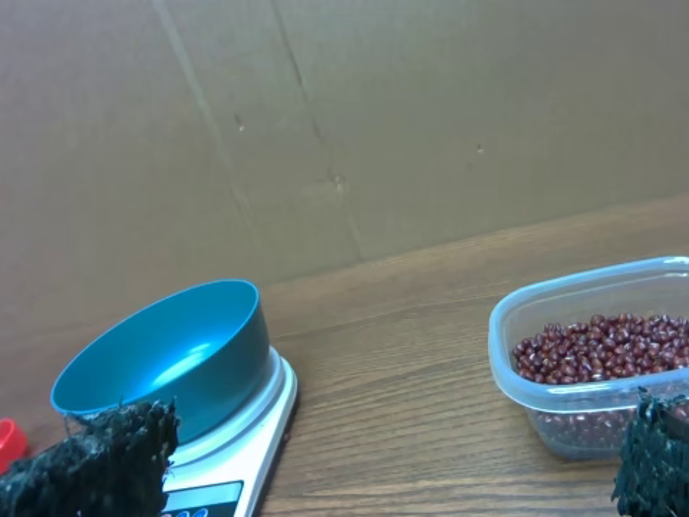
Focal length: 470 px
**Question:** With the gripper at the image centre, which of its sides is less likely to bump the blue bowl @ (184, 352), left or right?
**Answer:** right

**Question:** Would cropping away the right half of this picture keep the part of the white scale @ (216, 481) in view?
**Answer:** yes

